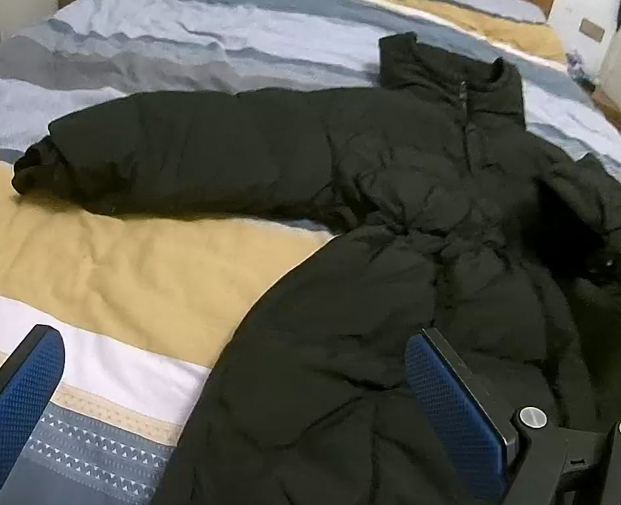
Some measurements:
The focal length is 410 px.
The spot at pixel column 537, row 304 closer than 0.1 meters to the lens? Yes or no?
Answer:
no
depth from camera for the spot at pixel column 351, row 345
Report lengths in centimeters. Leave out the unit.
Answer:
26.9
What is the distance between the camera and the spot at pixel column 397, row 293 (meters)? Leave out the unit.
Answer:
0.305
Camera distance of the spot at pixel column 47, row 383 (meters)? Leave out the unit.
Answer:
0.087
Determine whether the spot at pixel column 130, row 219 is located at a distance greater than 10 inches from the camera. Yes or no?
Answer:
yes
